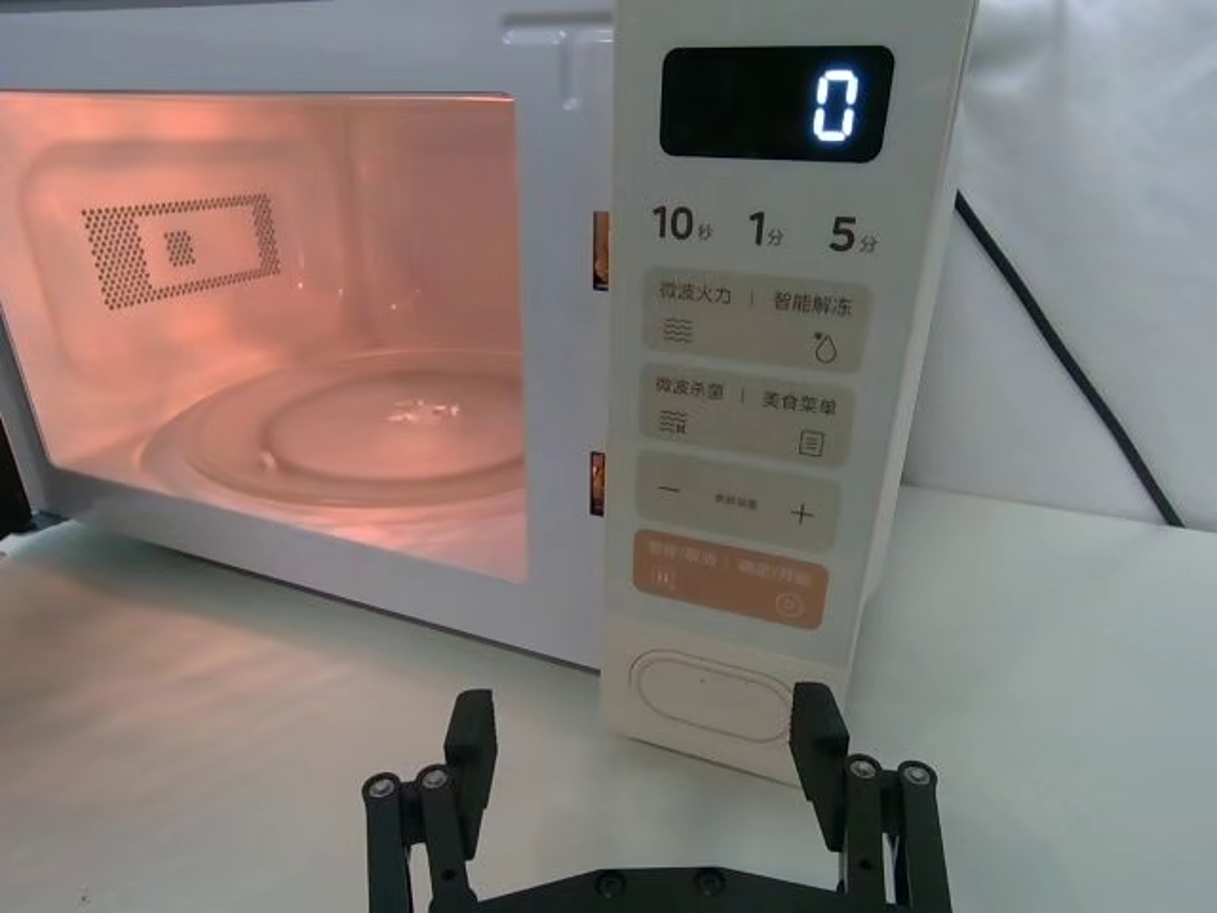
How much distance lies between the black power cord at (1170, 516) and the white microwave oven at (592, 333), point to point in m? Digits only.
0.419
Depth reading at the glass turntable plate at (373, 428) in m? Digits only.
0.426
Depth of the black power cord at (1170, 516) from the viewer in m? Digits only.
0.444
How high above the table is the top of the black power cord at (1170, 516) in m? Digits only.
0.171
